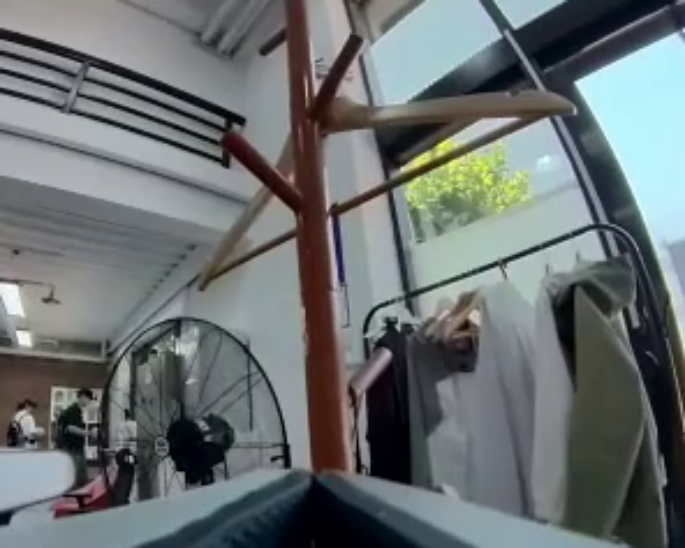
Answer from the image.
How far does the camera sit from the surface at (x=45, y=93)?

Estimated at 1.75 metres.

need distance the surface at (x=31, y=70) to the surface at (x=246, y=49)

I'd say 2.03 metres.

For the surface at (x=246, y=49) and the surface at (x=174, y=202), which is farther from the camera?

The surface at (x=246, y=49) is deeper.

